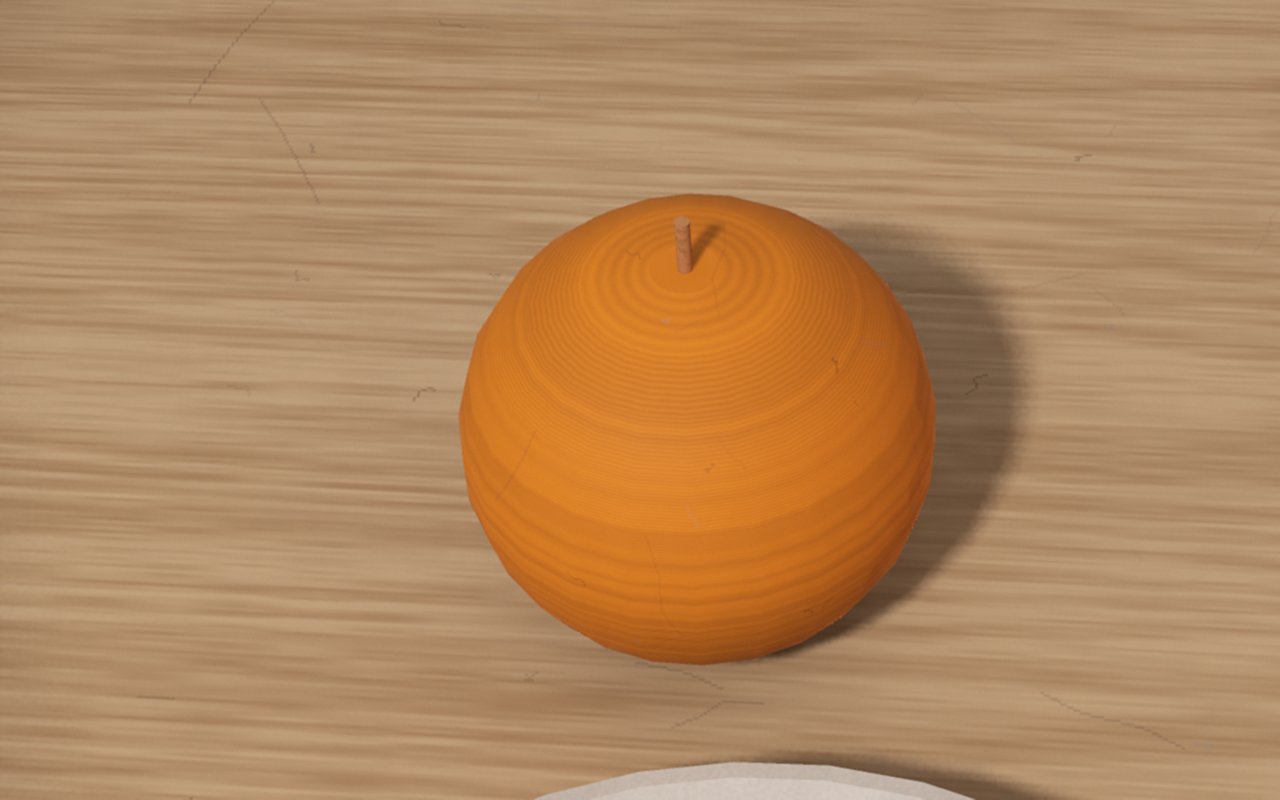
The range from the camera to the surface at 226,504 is 0.584 metres.
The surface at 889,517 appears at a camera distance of 0.518 metres.
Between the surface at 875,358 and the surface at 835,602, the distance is 0.041 metres.
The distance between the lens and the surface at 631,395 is 0.502 metres.
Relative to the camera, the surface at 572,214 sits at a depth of 0.633 metres.
